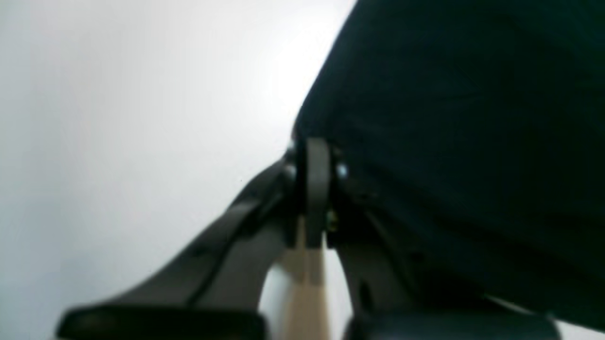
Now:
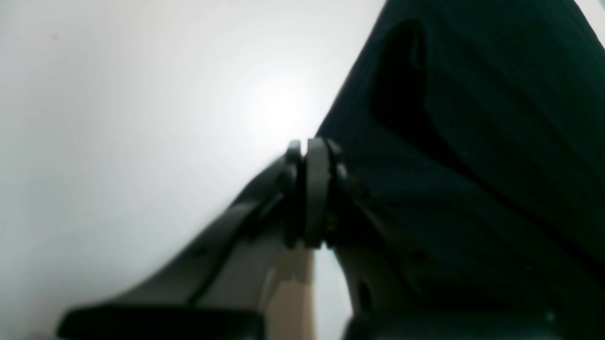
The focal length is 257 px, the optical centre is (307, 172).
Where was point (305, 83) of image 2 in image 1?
out of view
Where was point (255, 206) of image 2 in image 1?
on the gripper
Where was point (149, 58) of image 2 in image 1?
out of view
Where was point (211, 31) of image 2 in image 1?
out of view
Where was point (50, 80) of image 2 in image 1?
out of view
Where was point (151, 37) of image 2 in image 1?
out of view
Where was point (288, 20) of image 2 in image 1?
out of view
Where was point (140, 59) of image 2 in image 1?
out of view
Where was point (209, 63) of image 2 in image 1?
out of view
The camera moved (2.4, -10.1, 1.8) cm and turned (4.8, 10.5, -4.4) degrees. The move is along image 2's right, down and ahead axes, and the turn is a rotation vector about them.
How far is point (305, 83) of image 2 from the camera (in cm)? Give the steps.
Same point in image 1: out of view, so can't triangulate
Depth by eye ≈ 13.6 cm
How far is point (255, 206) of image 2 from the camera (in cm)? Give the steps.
Same point in image 1: it moves with the camera, so can't triangulate
Depth by eye ≈ 7.9 cm
